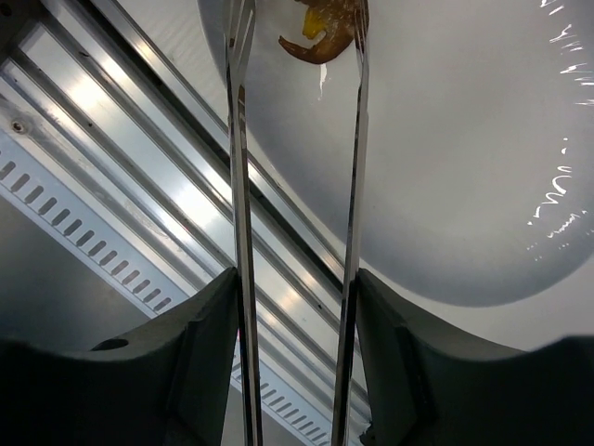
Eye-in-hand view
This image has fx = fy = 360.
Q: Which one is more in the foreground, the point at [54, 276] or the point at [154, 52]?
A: the point at [154, 52]
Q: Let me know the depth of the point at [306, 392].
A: about 13.3 inches
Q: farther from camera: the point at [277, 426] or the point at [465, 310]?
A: the point at [277, 426]
